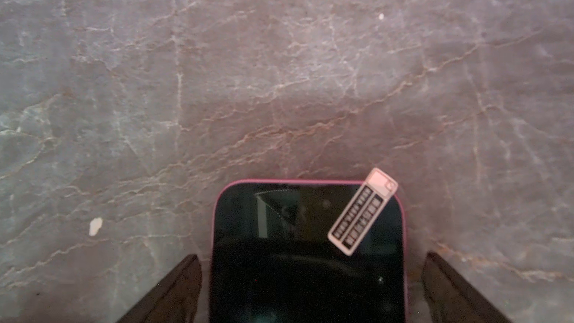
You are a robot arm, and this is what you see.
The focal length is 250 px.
Identify whether the small white sticker @ <360, 213> is left or right of the gripper in the image.
(A) left
(B) right
Answer:
(B)
In the gripper's own coordinates, how far up or down is the small white sticker @ <360, 213> from its approach axis?
(A) 2.1 centimeters up
(B) 2.1 centimeters down
Answer:
(A)
Along the direction of approach, how far does the small white sticker @ <360, 213> lie ahead of the tips (cm)?
Answer:
0.7 centimeters
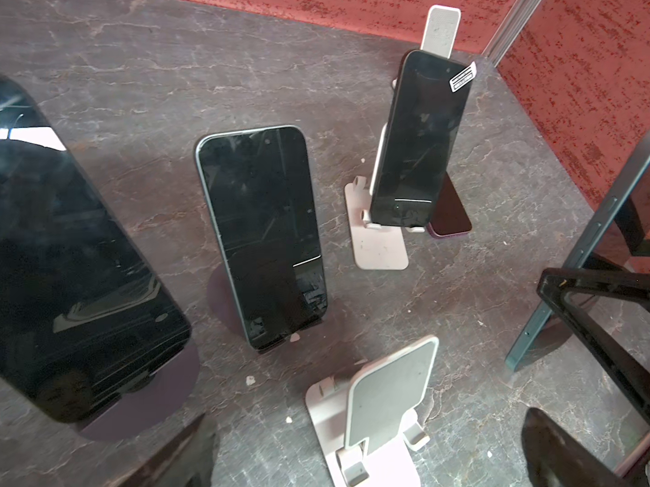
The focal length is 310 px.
Identify whether the white sticker @ <469, 72> is left or right of the gripper in the image.
(A) left
(B) right
Answer:
(B)
In the gripper's own coordinates, how far up or down is the large dark phone @ <426, 111> from its approach axis?
(A) 6.9 centimeters up
(B) 6.9 centimeters down
Answer:
(A)
Along the direction of approach, how far does the round stand @ <144, 407> lie ahead of the tips?
(A) 8.7 centimeters
(B) 5.8 centimeters
(C) 3.9 centimeters
Answer:
(A)
